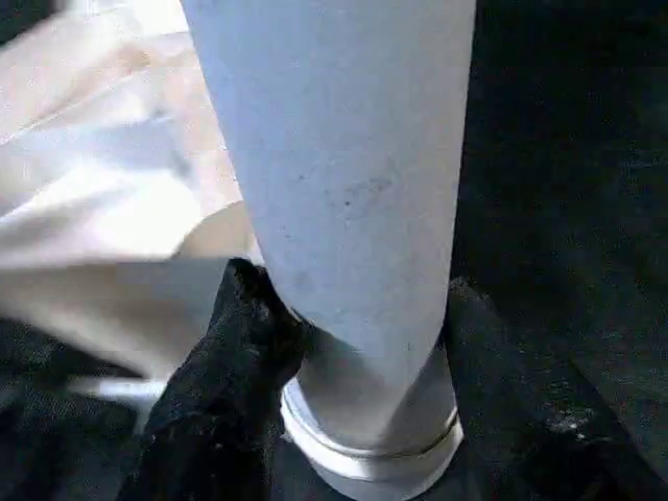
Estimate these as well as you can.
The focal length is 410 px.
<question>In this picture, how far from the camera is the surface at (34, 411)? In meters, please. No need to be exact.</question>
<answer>0.17 meters.</answer>
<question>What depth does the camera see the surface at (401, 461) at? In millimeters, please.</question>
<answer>109 millimeters.</answer>
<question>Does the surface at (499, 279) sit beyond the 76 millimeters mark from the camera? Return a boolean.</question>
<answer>True</answer>
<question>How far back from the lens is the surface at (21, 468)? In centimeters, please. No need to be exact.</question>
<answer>15 centimeters.</answer>
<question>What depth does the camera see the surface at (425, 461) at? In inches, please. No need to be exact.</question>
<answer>4 inches.</answer>
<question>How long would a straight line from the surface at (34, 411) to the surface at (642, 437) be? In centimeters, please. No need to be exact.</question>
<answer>23 centimeters.</answer>
